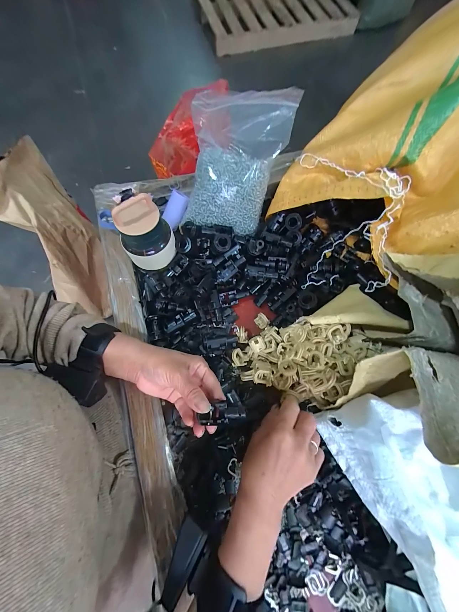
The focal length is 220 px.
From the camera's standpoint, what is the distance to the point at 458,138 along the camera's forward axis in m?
0.27

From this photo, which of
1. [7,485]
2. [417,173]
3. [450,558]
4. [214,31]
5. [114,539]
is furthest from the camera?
[214,31]

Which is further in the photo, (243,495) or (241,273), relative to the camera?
(241,273)

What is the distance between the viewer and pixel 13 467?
14.8 centimetres

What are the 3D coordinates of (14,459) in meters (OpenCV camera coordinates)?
(-0.146, 0.104, 0.150)

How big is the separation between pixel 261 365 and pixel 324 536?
0.22 meters

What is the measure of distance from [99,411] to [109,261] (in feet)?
0.78

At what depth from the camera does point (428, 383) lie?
8.84 inches

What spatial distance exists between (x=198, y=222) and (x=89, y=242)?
23.13 inches

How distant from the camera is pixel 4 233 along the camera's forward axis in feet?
4.61

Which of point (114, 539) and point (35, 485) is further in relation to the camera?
point (114, 539)

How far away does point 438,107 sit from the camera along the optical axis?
25.5 cm

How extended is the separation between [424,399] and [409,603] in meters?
0.24

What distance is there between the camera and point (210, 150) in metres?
0.34

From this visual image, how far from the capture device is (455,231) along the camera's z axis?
27.4 cm

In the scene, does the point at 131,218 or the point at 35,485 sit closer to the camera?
the point at 35,485

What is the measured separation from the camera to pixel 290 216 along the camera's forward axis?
0.35 meters

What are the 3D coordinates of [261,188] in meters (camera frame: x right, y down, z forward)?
(0.050, -0.185, 0.346)

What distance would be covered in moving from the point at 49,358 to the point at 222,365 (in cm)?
21.9

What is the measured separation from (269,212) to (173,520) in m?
0.45

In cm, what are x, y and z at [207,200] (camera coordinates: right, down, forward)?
(-3.4, -16.5, 34.6)

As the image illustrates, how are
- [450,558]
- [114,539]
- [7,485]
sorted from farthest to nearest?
[114,539] > [450,558] > [7,485]

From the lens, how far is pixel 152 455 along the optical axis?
0.963 feet
